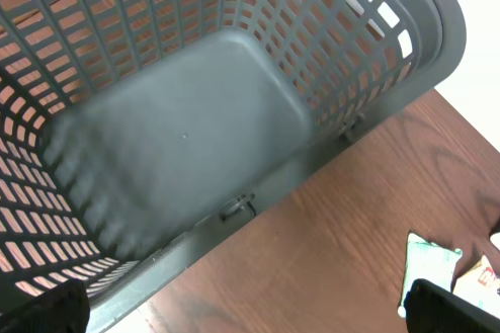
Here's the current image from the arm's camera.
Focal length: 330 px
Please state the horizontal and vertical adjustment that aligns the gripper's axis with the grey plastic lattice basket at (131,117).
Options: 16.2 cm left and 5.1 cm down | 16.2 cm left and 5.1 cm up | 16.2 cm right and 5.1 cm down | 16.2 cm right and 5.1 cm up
16.2 cm left and 5.1 cm down
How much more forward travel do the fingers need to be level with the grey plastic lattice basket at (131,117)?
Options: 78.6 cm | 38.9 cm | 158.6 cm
38.9 cm
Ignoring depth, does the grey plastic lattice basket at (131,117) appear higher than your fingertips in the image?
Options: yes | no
yes
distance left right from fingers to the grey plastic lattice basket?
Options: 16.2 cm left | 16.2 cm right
16.2 cm left
